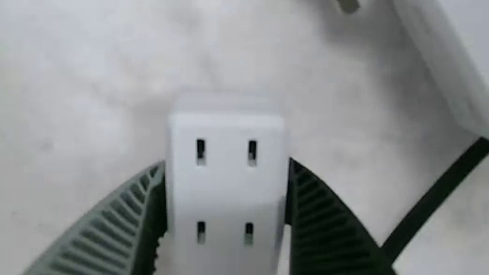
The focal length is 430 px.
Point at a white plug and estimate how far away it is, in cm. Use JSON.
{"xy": [227, 158], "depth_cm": 9.3}
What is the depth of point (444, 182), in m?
0.117
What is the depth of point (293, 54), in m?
0.106
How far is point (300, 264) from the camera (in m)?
0.079
